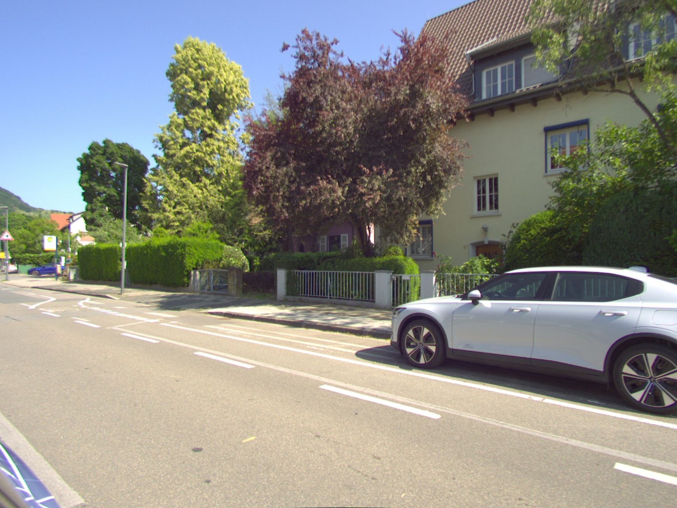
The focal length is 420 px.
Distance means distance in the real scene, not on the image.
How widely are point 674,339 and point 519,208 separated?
39.9 feet

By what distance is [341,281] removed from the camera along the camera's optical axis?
14.0 meters

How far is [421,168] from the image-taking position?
13.6 m

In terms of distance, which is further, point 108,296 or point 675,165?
point 108,296

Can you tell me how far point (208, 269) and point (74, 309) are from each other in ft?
21.3

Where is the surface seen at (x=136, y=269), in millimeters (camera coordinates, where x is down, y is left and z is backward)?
(811, 10960, -23134)

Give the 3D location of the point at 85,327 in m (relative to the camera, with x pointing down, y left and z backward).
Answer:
(1.69, 6.01, -10.15)

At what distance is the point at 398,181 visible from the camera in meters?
12.4

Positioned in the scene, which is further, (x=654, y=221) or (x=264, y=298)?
(x=264, y=298)

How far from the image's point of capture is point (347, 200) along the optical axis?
1289 cm

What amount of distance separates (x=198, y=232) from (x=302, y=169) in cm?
1403

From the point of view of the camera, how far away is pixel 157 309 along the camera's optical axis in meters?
15.5

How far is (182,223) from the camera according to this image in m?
31.0

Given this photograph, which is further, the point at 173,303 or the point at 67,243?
the point at 67,243

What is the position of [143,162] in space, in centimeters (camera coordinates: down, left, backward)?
(-872, 1911, -4169)

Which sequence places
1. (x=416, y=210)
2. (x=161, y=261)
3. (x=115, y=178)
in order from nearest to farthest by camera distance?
(x=416, y=210), (x=161, y=261), (x=115, y=178)

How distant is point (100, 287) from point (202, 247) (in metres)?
10.9

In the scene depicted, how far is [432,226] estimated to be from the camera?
1807 centimetres

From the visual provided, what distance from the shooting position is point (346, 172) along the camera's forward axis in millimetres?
12926

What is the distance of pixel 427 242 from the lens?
1850 centimetres

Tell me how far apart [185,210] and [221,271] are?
1531cm

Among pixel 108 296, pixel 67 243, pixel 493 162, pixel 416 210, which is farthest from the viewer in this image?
pixel 67 243

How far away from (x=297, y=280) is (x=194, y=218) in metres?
19.1
